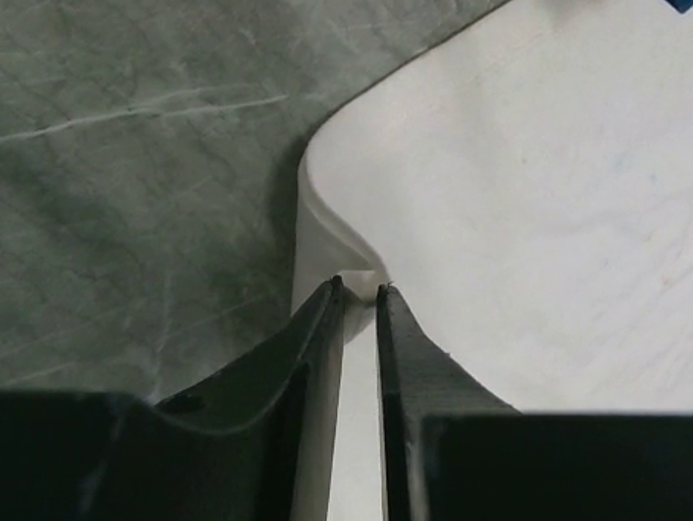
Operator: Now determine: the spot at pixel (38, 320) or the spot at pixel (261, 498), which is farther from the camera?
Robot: The spot at pixel (38, 320).
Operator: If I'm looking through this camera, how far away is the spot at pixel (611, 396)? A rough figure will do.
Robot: Roughly 39 cm.
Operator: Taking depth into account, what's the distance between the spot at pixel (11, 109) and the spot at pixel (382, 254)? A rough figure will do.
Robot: Roughly 13 cm.
